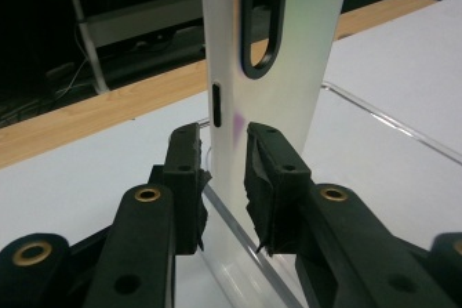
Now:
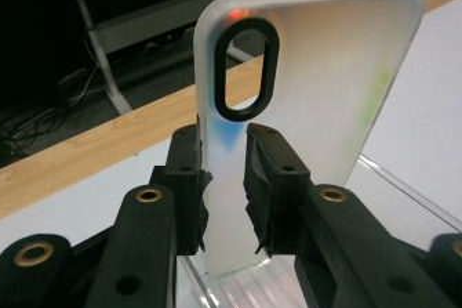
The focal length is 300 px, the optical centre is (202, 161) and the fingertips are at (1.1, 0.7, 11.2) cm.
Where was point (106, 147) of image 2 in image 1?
[102, 115]
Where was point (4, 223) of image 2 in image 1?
out of view
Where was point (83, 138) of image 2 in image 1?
[77, 108]
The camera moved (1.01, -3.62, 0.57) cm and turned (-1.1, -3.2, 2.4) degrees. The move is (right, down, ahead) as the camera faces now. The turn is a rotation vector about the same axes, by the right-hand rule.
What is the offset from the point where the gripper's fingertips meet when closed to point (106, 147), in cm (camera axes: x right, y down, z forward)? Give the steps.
In image 1: (102, 115)
Lens distortion: small
Without the rotation = (102, 115) rotated by (1.1, 3.2, -2.4) degrees = (118, 114)
Parallax in y = 114 - 147 = -33 px
Pixels from centre = 114 - 161 = -47 px
Depth = (focal length · move down - pixels from centre · move ahead) / parallax = (300 · (-3.62) - (-47) · 0.57) / (-33) = (-1086 - (-26.79)) / (-33) = -1059.21 / (-33) = 32.1 cm
Right of the camera = (x - centre x) · depth / focal length = (106 - 202) · 32.1 / 300 = -10.3 cm
Down from the camera = (y - centre y) · depth / focal length = (147 - 161) · 32.1 / 300 = -1.5 cm
From the fingertips = (right, down, depth) - fingertips = (-10.3, -1.5, 32.1) - (1.1, 0.7, 11.2) = (-11.4, -2.2, 20.9) cm
Between the fingers? no
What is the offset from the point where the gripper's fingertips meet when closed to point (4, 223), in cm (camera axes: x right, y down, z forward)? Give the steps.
In image 1: out of view, so can't triangulate
Estimated depth ≈ 23.5 cm
Right of the camera ≈ -15.7 cm
Down from the camera ≈ 4.9 cm
From the fingertips = (right, down, depth) - fingertips = (-15.7, 4.9, 23.5) - (1.1, 0.7, 11.2) = (-16.8, 4.2, 12.3) cm
Between the fingers? no
